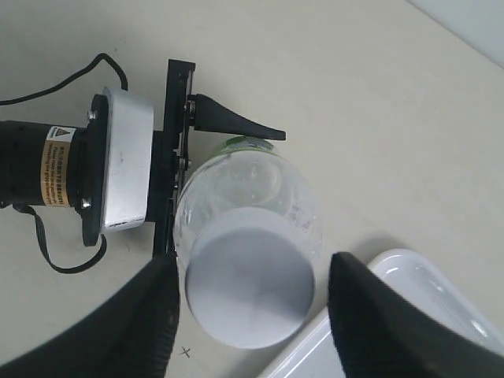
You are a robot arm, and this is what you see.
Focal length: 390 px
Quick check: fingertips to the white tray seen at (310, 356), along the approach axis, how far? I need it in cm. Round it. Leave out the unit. 14
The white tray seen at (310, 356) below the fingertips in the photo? yes
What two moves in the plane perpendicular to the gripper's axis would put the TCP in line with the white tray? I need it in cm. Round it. right: 5, down: 17
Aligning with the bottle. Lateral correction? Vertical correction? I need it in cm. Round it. left: 0, up: 2
